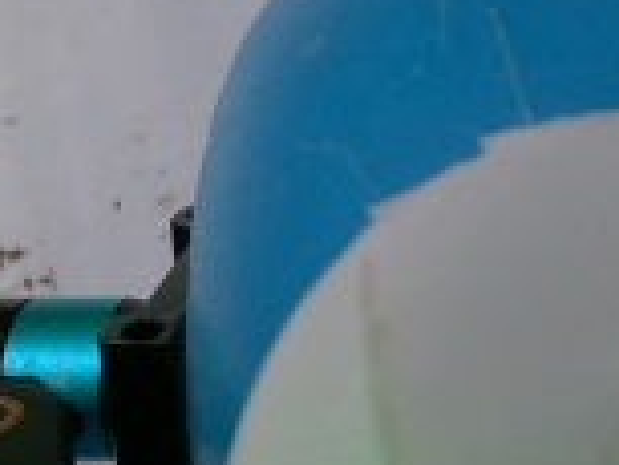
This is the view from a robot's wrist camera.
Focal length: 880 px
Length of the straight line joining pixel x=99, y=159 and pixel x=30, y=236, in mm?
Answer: 31 millimetres
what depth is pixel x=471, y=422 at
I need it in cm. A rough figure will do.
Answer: 6 centimetres
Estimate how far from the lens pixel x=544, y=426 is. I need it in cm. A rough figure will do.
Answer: 6 centimetres
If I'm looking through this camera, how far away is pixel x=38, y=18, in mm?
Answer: 295 millimetres
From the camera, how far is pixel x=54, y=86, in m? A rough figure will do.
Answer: 0.29 metres
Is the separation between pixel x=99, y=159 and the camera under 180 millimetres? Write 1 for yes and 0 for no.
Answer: 0
